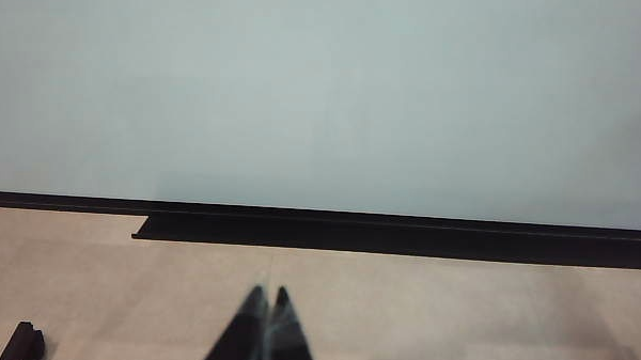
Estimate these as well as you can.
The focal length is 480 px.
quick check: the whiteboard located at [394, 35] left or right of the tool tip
Right.
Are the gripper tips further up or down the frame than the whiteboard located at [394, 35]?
Down.
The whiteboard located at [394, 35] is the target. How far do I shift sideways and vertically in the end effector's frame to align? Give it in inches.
Right 3.2 in; down 3.0 in.
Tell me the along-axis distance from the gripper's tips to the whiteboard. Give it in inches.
14.3 in.
